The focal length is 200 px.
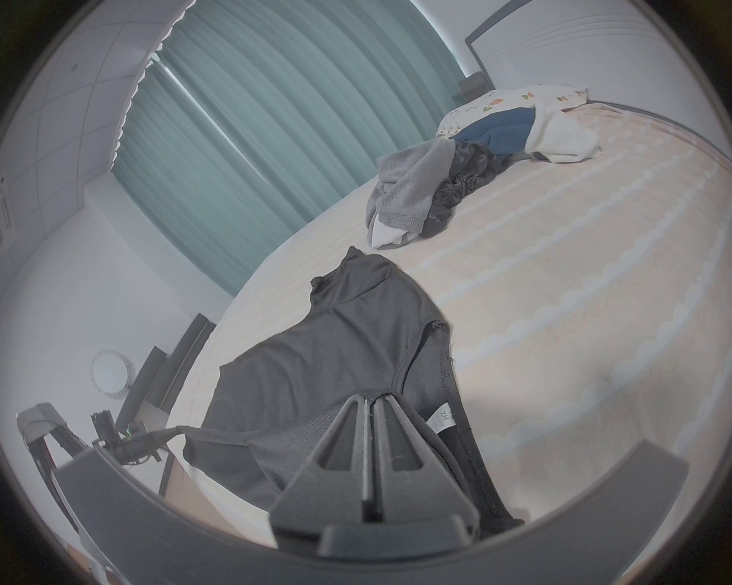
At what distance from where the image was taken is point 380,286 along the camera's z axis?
0.30m

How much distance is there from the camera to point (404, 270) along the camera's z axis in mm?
301

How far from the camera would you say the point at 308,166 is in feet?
4.35

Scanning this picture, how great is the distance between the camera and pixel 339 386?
222 millimetres

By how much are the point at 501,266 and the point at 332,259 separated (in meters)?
0.41

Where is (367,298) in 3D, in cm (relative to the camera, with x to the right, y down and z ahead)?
(0.3, 0.8, 30.3)

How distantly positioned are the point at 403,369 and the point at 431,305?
0.249ft

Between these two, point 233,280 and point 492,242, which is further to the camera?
point 233,280

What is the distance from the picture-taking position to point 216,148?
1.17m

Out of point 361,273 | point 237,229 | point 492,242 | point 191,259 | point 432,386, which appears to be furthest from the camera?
point 191,259

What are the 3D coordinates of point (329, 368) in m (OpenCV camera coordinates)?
(-0.048, 0.101, 0.252)

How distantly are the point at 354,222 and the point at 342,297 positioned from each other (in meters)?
0.38

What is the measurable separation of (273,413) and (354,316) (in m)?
0.19

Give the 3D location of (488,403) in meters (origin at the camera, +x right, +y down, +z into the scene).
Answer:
(0.094, 0.085, 0.124)

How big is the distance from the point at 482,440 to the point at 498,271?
168 mm

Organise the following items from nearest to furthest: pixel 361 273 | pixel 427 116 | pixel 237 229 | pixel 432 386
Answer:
pixel 432 386, pixel 361 273, pixel 427 116, pixel 237 229

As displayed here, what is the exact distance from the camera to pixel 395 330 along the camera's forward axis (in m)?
0.23

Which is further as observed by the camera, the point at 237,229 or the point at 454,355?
the point at 237,229

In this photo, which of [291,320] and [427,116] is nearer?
[291,320]

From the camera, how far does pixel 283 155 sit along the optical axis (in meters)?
1.27

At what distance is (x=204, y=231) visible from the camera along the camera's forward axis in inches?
66.86

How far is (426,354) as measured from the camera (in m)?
0.18

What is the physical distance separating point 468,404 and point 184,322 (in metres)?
2.76
